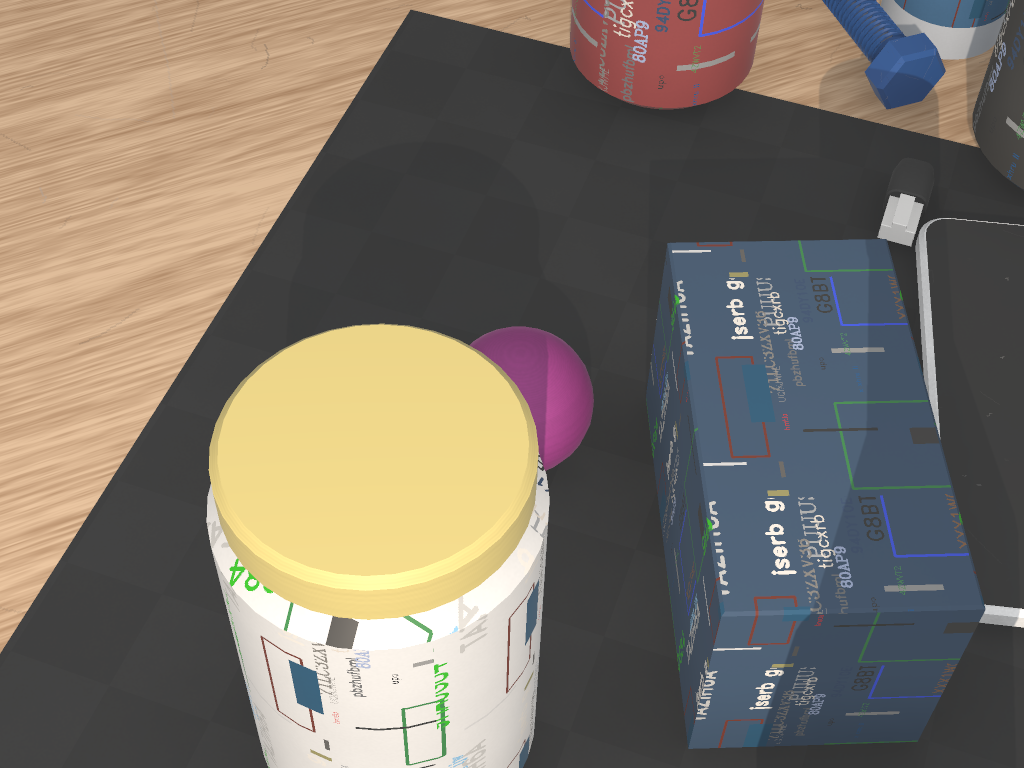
Measured in 3D, the distance from the spot at (375, 400) to the spot at (184, 673) is 140 millimetres.
Measured from the camera, the box at (802, 498) is 368 millimetres away.
The range from the camera to the jar at (382, 551) is 292 millimetres.
The box at (802, 498) and the jar at (382, 551) are 122 millimetres apart.
The real-world distance between the spot at (433, 337) and the spot at (284, 666) is approximately 76 millimetres.
The photo places the spot at (294, 353) at a depth of 322 millimetres.
